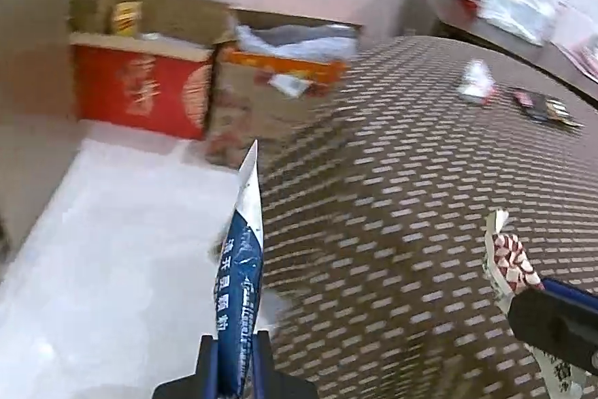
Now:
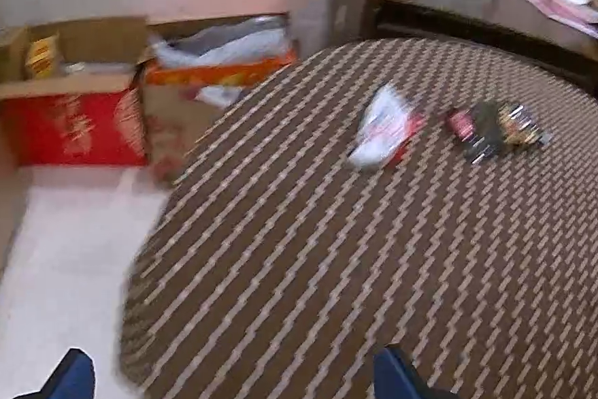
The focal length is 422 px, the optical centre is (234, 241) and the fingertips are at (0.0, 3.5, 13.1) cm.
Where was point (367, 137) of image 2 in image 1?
[468, 83]
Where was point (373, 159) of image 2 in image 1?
[473, 96]
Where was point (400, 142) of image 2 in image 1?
[487, 95]
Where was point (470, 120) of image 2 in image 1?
[529, 99]
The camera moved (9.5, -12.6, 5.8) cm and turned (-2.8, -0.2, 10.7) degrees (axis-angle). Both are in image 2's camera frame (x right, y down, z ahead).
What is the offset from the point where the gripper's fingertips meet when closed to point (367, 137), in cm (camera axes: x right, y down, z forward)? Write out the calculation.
In image 1: (468, 83)
Lens distortion: too large to triangulate
Depth by eye ~ 24.5 cm
Right of the camera ~ 8.1 cm
Down from the camera ~ -6.4 cm
Offset = (right, down, depth) - fingertips = (8.1, -6.4, 24.5) - (0.0, 3.5, 13.1) = (8.1, -9.9, 11.4) cm
Between the fingers? no
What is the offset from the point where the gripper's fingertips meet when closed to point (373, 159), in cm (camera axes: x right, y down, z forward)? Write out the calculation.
In image 1: (473, 96)
Lens distortion: too large to triangulate
Depth by eye ~ 24.0 cm
Right of the camera ~ 8.3 cm
Down from the camera ~ -4.9 cm
Offset = (right, down, depth) - fingertips = (8.3, -4.9, 24.0) - (0.0, 3.5, 13.1) = (8.3, -8.4, 10.9) cm
Between the fingers? no
